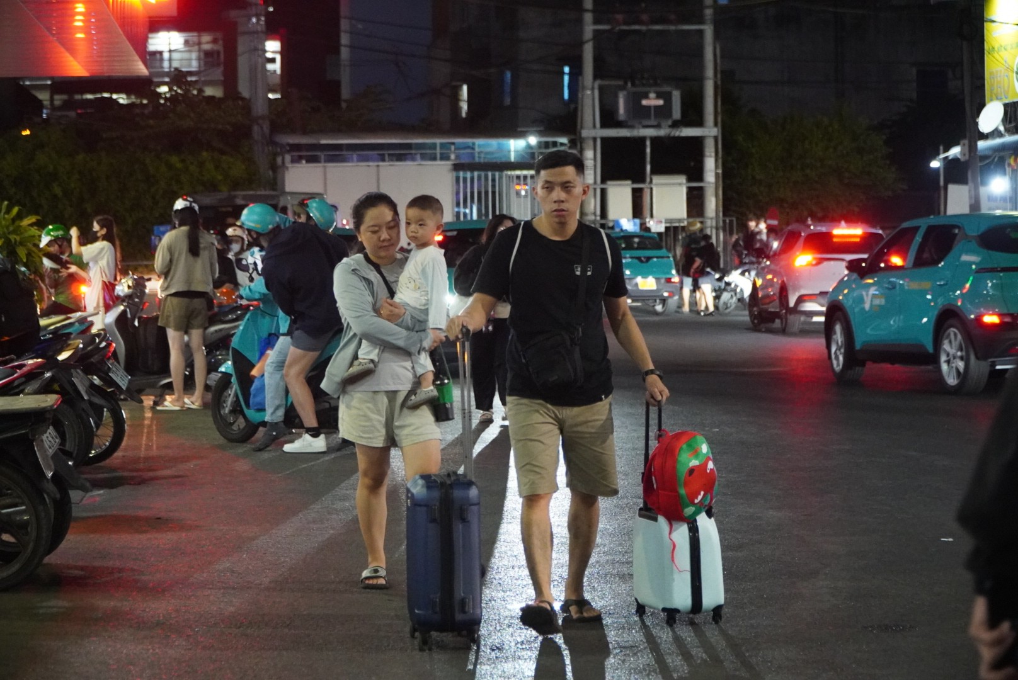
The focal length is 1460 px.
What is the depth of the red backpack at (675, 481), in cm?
582.8
